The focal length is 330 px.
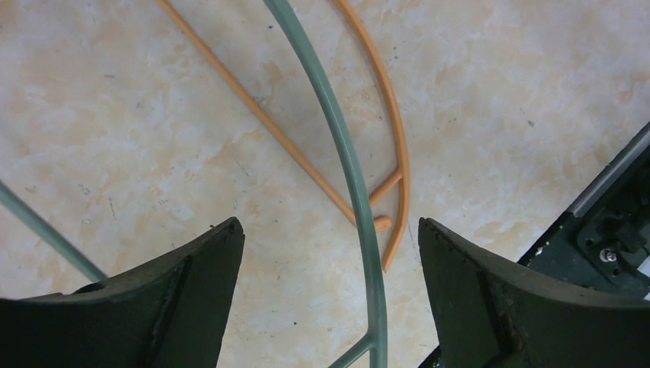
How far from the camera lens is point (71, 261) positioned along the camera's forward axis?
259 mm

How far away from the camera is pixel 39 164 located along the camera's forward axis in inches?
9.97

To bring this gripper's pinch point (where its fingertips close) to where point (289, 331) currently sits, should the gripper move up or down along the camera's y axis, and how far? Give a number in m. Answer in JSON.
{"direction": "down", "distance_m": 0.108}

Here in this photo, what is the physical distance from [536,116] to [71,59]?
398 mm

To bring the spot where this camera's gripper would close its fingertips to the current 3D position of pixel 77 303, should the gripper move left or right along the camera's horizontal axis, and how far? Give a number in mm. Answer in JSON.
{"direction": "left", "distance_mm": 42}

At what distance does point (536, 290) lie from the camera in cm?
7.1

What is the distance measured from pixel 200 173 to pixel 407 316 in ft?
0.72

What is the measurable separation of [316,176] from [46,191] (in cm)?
21.2

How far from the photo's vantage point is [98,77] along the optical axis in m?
0.26

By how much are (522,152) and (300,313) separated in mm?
249

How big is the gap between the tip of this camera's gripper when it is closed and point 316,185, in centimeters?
13.5

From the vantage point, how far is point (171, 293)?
0.269 feet

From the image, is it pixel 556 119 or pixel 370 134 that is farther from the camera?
pixel 556 119

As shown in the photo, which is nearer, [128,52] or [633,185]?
[128,52]

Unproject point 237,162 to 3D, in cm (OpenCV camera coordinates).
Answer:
(-7.7, -1.7, 27.3)

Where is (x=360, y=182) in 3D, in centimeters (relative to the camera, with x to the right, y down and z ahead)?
(2.6, -0.2, 28.5)

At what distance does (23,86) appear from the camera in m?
0.25

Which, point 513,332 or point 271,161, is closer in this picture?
point 513,332

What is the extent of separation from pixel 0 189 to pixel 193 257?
0.861 ft

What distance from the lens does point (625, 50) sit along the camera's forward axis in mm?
317

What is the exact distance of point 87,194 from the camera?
259mm

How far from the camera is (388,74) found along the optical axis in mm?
287

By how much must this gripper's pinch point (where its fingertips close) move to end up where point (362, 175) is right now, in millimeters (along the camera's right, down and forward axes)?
(27, -26, 137)

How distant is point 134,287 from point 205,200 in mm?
206

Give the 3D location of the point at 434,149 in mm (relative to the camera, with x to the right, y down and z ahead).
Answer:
(93, -31, 295)

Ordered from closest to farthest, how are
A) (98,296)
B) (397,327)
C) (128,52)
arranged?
1. (98,296)
2. (128,52)
3. (397,327)

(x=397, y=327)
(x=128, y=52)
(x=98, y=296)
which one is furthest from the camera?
(x=397, y=327)
